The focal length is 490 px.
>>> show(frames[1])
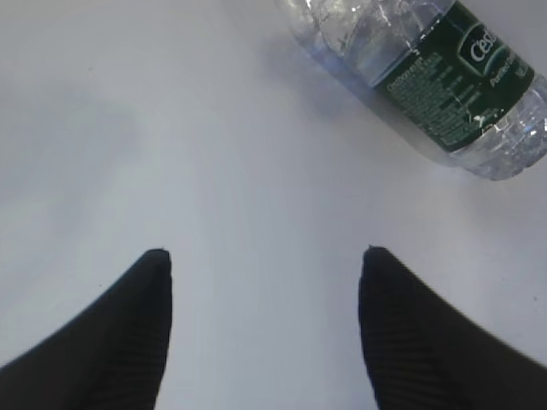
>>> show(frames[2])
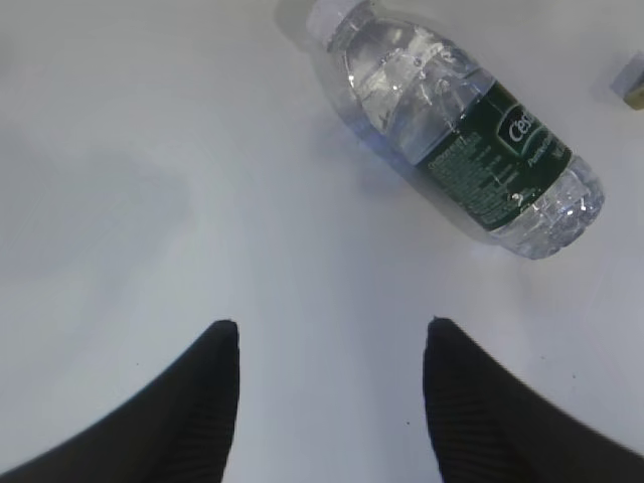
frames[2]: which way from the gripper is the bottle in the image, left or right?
right

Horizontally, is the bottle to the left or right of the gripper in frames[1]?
right

